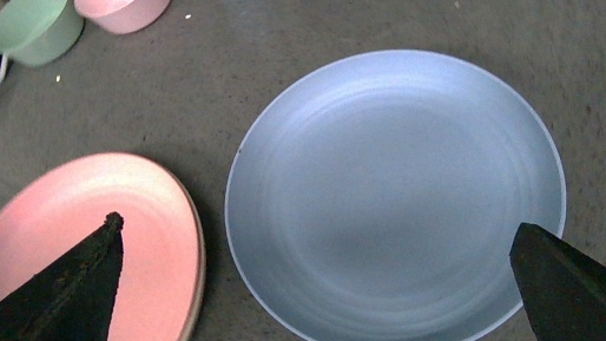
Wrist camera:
From the camera, how far is the pink plate @ (x=67, y=202), in mm? No need to be exact.
=> 417 mm
Sideways distance, fingertips to the pink plate @ (x=67, y=202), in mm? No need to be exact.
=> left 192 mm
